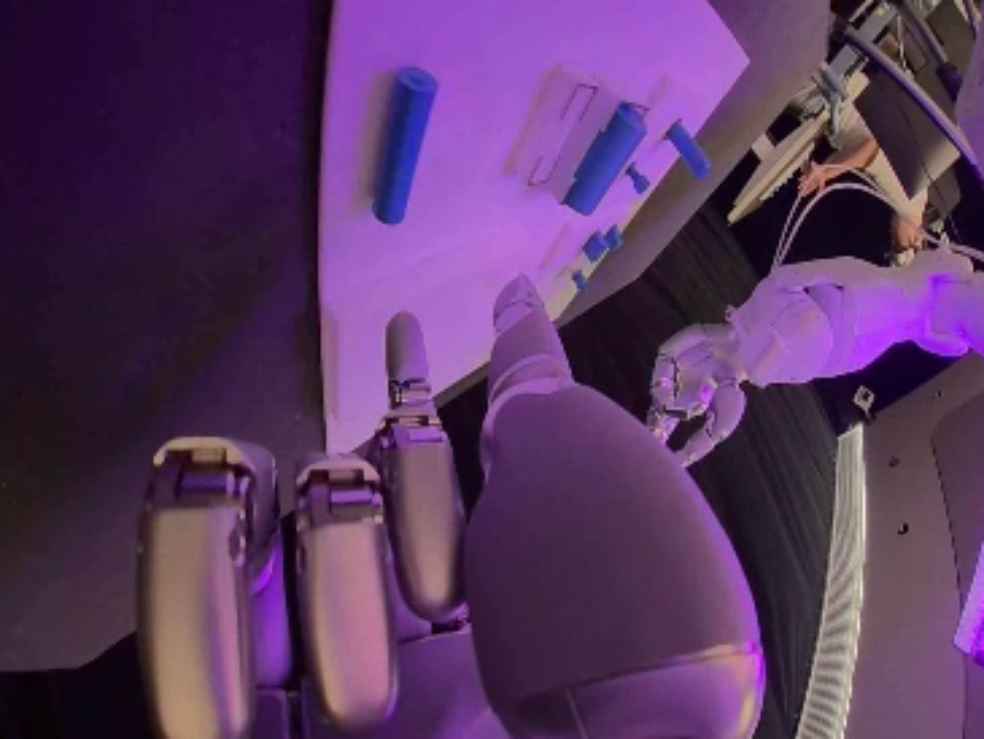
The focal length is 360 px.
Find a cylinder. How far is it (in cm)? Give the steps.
Pixel: (403, 138)
Edges: (388, 222), (418, 68)
Apparent size = √((418 - 388)² + (222 - 68)²) = 157 px
Physical size ≈ 4.8 cm
Depth = focal length · physical size / apparent size = 360 · 4.8 / 157 = 11.0 cm
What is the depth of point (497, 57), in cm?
11.8
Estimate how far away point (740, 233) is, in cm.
183.4
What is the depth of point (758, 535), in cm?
129.5
